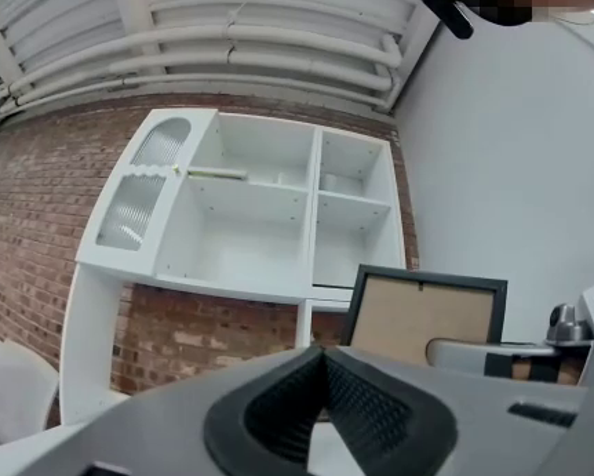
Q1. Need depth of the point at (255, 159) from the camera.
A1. 0.931 metres.

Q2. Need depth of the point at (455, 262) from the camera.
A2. 0.709 metres.

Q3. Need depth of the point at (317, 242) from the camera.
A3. 0.833 metres.

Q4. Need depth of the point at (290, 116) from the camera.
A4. 1.225 metres.

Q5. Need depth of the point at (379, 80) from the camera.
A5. 1.028 metres.

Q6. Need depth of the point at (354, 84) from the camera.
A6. 1.129 metres.

